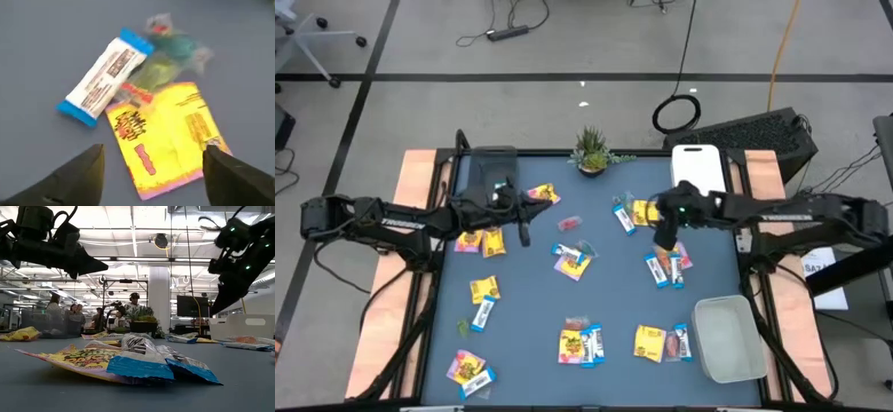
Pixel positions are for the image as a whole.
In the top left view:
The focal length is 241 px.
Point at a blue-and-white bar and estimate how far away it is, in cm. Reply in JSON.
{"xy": [106, 74], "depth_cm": 19.4}
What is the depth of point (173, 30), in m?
0.23
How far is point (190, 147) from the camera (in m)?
0.19
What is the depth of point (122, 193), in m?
0.17
